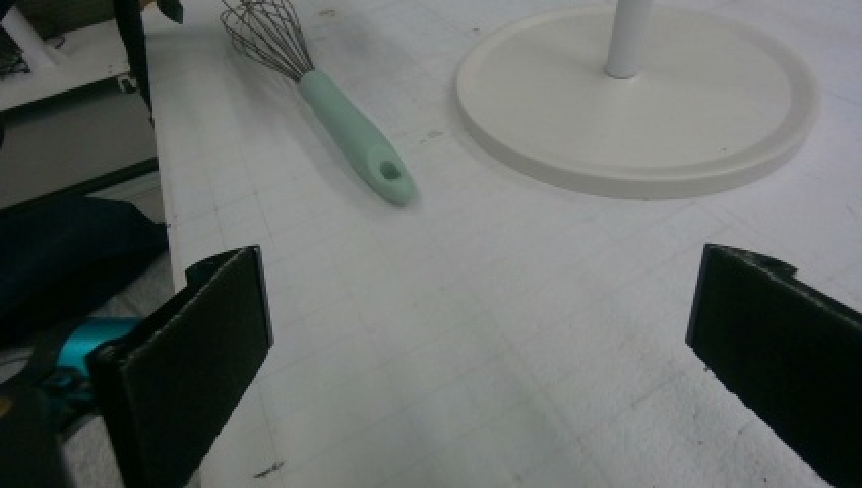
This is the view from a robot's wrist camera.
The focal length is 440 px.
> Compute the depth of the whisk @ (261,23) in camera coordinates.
about 41.2 cm
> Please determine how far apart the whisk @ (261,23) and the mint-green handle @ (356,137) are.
about 25.4 cm
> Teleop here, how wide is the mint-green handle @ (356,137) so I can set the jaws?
about 2.1 cm
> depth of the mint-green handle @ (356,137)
about 24.2 cm
